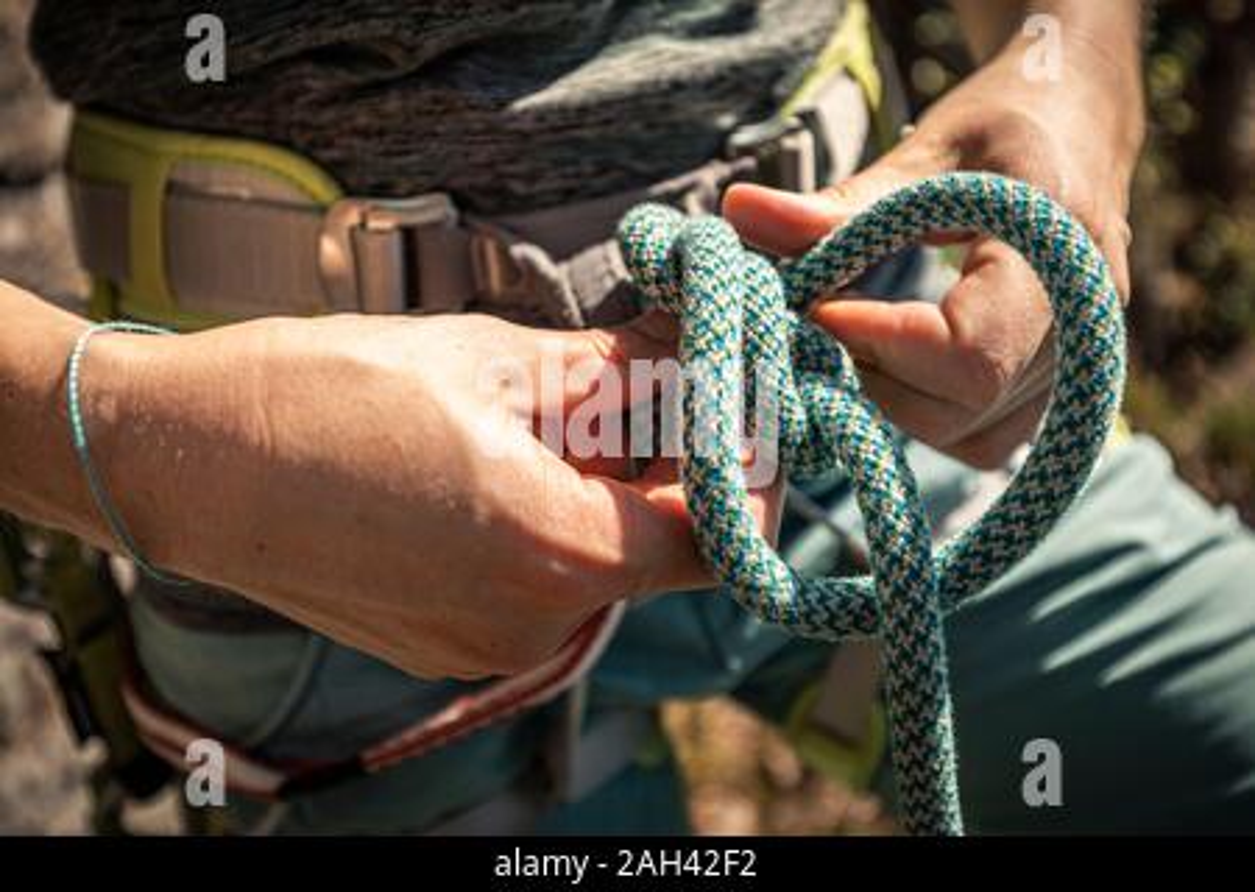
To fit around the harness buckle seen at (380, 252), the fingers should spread 3.8 cm.
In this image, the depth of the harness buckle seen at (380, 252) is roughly 58.5 cm.
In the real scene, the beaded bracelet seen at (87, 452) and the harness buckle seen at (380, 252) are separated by 10.4 cm, point to point.
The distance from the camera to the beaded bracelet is 51.2 cm.
